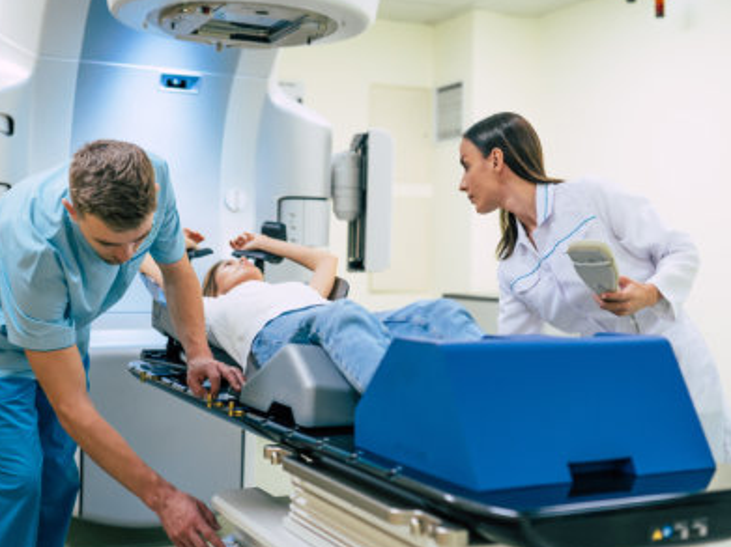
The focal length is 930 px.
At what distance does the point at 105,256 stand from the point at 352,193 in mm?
1242

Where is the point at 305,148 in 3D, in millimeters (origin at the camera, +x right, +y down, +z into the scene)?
(-166, -348, 2562)

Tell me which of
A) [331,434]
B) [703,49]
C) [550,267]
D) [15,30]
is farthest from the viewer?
[703,49]

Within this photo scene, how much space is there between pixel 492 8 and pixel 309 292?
11.5 feet

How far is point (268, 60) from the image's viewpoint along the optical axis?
2.47 m

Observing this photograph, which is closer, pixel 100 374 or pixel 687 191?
pixel 100 374

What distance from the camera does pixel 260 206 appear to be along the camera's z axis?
99.4 inches

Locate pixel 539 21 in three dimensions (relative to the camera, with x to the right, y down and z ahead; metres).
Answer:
(0.98, -1.43, 5.20)

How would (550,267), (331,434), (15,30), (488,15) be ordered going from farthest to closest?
(488,15), (15,30), (550,267), (331,434)

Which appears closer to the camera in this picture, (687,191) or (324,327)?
(324,327)

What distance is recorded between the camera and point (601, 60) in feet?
15.5

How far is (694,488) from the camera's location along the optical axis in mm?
920

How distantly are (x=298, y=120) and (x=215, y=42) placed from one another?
0.59m

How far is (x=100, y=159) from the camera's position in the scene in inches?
52.0

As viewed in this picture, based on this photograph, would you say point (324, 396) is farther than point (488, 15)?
No

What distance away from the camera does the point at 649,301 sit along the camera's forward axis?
1.44 meters

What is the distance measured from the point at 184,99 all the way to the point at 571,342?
5.51 ft

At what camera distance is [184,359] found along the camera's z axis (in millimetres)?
1922

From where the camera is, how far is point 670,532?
89 cm

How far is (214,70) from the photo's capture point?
242cm

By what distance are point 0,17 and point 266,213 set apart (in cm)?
82

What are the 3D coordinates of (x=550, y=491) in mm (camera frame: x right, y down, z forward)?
(181, 214, 907)

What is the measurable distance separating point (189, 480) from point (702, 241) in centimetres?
269
